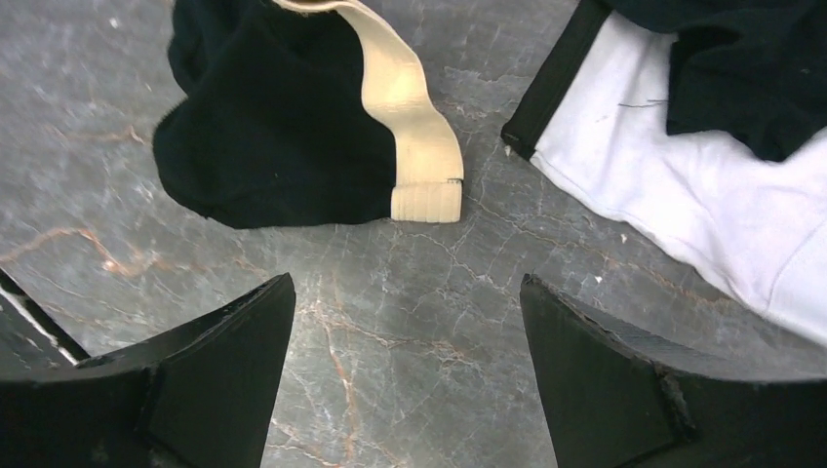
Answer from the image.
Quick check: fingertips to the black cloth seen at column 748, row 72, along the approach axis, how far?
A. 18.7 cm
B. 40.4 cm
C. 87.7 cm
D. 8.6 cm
D
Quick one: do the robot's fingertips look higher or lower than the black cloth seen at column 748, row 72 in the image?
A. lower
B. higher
A
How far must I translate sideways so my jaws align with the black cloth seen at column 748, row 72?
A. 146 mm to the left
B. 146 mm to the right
B
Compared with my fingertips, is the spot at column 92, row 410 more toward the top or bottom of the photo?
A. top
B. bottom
B
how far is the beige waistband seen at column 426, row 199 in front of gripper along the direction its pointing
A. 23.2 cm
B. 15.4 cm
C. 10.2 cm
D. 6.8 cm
D
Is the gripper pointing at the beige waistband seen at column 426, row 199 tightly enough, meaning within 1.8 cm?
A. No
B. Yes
A
